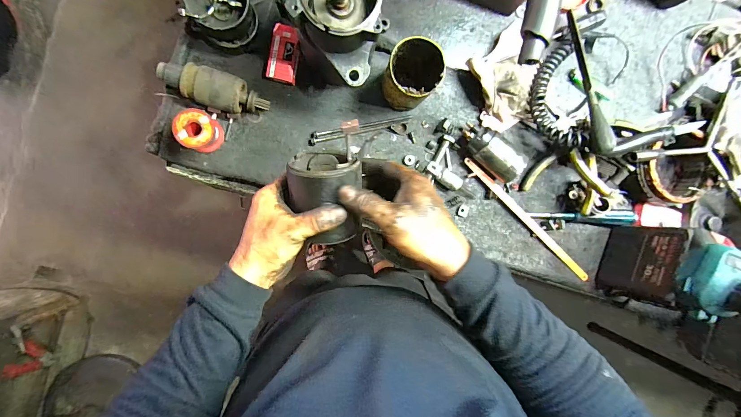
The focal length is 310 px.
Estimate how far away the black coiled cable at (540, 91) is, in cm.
50.2
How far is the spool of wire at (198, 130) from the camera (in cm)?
45.7
